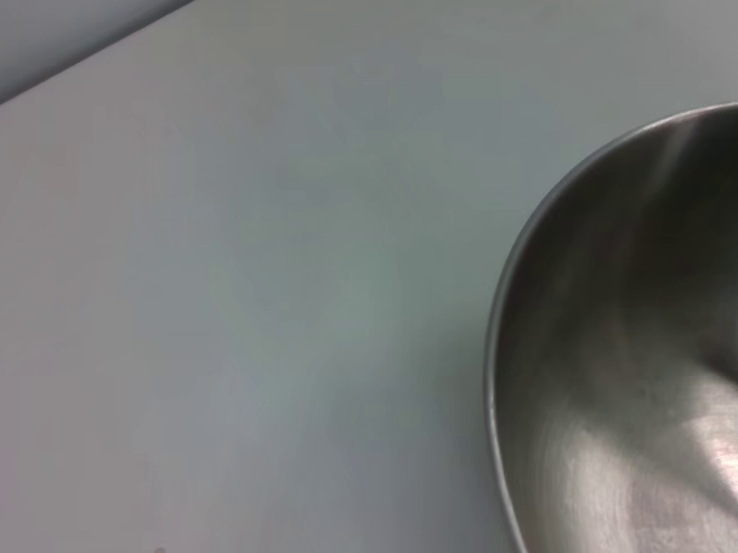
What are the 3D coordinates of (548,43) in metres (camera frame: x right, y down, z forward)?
(0.089, -0.117, 0.374)

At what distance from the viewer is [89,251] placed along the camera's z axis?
29.1 centimetres

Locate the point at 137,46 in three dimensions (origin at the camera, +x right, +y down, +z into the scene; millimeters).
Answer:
(-110, -109, 353)

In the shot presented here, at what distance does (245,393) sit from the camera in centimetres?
26.5

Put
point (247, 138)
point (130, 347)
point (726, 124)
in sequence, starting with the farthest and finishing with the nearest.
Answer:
point (247, 138) > point (130, 347) > point (726, 124)

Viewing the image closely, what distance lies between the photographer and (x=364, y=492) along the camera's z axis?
0.818 ft

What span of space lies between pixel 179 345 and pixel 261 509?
0.069m

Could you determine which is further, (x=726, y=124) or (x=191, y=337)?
(x=191, y=337)

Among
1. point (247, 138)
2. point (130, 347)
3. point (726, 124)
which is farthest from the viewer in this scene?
point (247, 138)

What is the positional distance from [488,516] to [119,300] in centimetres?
15.6

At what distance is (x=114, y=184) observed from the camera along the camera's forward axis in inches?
12.18

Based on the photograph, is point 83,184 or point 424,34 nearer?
point 83,184

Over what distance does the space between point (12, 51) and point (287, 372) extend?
0.659ft

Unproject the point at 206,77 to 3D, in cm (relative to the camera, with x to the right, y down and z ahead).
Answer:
(-7.6, -9.3, 34.6)

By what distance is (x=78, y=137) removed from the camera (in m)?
0.321

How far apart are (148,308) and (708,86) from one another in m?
0.281

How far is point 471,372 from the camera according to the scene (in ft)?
0.904

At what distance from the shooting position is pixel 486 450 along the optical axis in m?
0.260

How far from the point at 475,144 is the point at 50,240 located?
18.5 cm

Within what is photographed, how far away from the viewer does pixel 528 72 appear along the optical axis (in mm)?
362

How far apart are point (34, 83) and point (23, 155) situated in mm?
49

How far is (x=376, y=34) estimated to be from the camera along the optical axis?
1.215ft

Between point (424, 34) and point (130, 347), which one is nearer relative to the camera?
point (130, 347)
